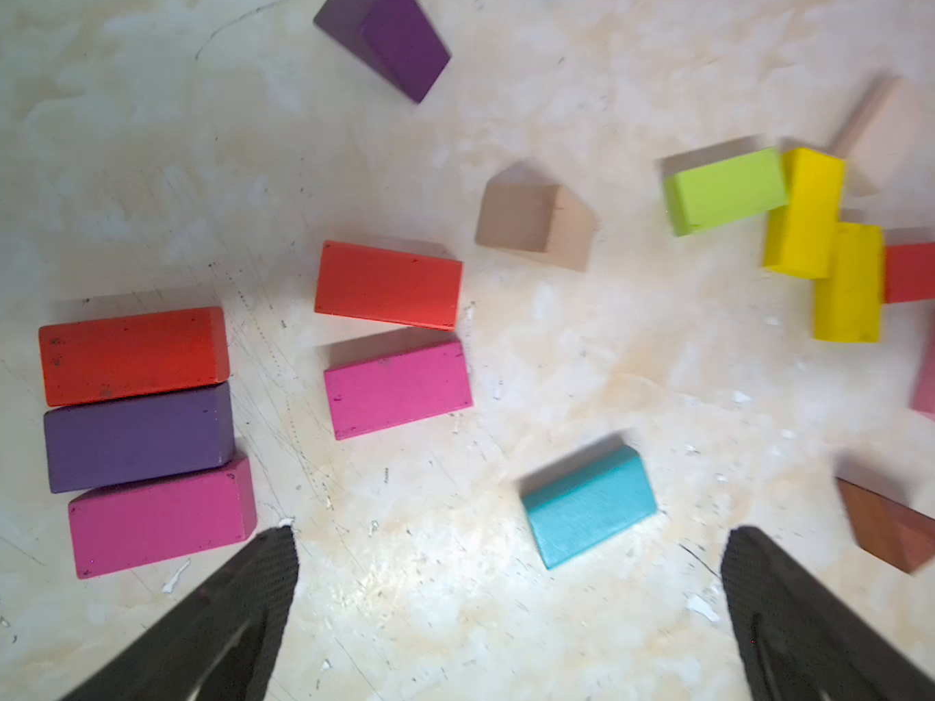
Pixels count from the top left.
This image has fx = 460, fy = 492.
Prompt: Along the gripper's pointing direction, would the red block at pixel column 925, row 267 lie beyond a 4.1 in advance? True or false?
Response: true

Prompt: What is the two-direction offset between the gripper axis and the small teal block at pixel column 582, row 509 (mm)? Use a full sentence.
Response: The sideways and vertical offset from the gripper's axis to the small teal block at pixel column 582, row 509 is 37 mm to the right and 92 mm down.

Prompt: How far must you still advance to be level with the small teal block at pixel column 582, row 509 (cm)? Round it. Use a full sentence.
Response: The small teal block at pixel column 582, row 509 lies ahead of the gripper tips, along the gripper axis, by 9 cm.

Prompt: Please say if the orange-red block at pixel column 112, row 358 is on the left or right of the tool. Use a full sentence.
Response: To bring the tool in line with the orange-red block at pixel column 112, row 358, nudge it left.

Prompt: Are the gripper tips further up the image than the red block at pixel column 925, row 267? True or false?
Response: False.

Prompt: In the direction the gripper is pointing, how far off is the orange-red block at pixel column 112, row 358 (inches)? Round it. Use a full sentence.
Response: To be level with the orange-red block at pixel column 112, row 358, the gripper must still advance 3 in.

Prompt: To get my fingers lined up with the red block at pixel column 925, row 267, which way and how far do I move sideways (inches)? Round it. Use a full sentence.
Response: The lateral shift required before the jaws line up with the red block at pixel column 925, row 267 is 9 in to the right.

